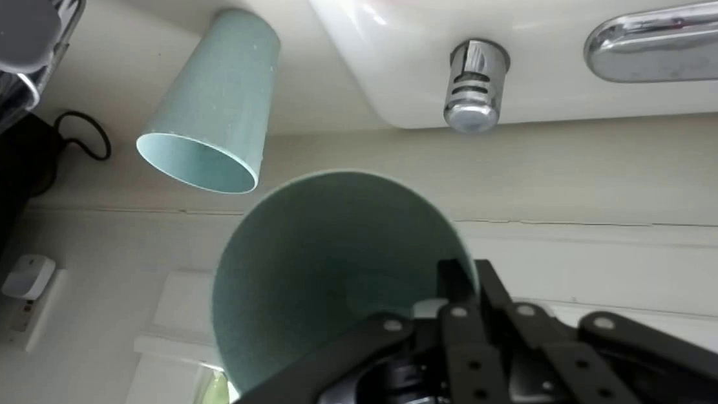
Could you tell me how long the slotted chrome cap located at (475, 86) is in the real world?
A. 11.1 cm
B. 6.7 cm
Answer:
B
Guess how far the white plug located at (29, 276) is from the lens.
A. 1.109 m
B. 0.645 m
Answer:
B
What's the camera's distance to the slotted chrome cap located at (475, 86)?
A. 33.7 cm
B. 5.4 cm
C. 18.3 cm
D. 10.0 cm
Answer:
A
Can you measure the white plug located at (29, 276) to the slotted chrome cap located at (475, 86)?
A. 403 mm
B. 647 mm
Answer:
B
